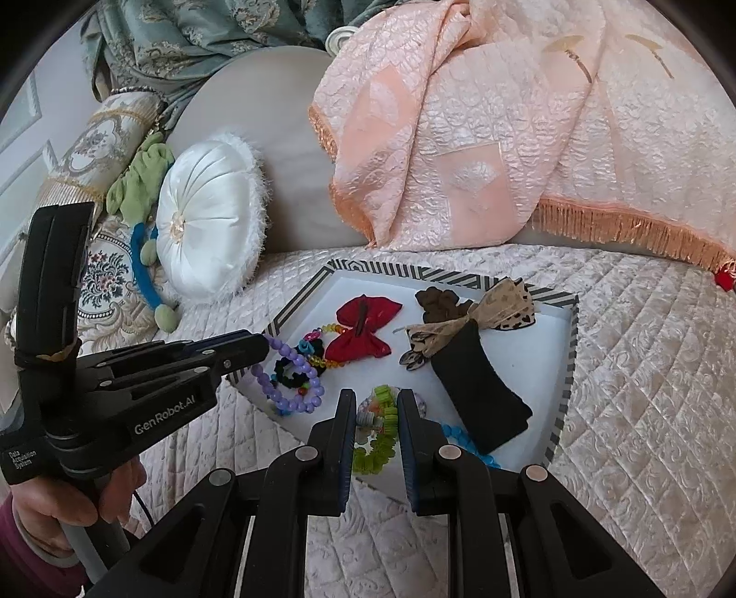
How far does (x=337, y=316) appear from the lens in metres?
0.362

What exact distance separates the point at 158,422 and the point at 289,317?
0.961ft

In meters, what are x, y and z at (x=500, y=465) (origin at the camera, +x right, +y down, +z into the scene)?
(0.100, 0.107, 0.183)

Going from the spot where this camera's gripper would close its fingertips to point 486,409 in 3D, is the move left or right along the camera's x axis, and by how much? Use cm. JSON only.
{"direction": "right", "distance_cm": 8.6}

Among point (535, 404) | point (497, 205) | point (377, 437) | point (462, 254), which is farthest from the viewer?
point (462, 254)

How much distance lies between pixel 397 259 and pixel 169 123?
837 millimetres

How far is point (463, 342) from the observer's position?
23.0cm

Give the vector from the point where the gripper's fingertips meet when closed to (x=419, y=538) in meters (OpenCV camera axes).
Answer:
(0.035, 0.122, 0.038)

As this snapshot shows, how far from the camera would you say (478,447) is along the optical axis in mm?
190

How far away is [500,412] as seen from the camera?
7.31 inches

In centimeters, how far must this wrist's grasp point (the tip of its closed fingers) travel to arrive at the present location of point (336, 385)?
16.9

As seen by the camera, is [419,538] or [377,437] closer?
[377,437]

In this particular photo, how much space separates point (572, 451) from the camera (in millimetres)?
167

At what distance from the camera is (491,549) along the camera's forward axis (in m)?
0.041

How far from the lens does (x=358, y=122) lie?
12.87 inches

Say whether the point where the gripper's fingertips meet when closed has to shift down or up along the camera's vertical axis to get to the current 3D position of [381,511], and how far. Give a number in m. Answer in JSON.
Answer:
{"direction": "down", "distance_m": 0.111}

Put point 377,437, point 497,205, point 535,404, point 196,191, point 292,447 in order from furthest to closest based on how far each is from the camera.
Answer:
1. point 196,191
2. point 497,205
3. point 292,447
4. point 535,404
5. point 377,437

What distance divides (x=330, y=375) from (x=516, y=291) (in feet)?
0.695

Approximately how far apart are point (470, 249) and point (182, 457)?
49.9cm

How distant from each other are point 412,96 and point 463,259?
0.244 meters

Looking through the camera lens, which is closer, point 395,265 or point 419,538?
point 419,538

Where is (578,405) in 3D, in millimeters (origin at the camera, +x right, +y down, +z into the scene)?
(180, 68, 190)

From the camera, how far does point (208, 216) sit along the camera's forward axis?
444 millimetres

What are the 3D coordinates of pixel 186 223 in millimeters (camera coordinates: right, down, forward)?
(-386, -215, 475)

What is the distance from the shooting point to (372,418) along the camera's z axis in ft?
0.391

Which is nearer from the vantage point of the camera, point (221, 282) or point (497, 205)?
point (497, 205)

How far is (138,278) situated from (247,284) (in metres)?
0.353
